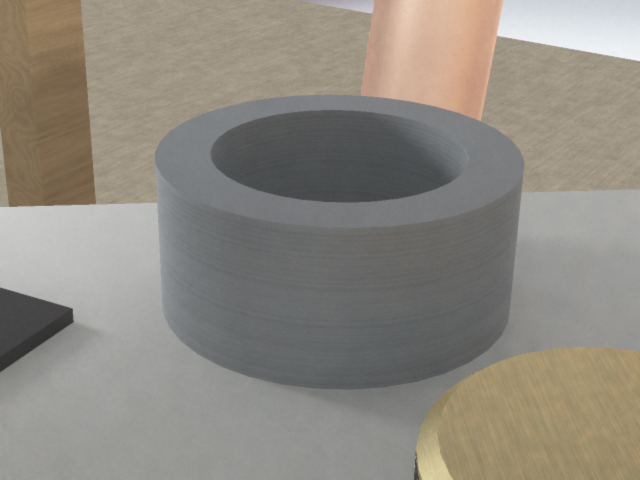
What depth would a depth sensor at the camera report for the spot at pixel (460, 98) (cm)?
approx. 66.0 centimetres

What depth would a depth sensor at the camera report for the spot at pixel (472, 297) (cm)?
approx. 30.7 centimetres

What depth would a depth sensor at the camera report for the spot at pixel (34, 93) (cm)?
approx. 152.5 centimetres

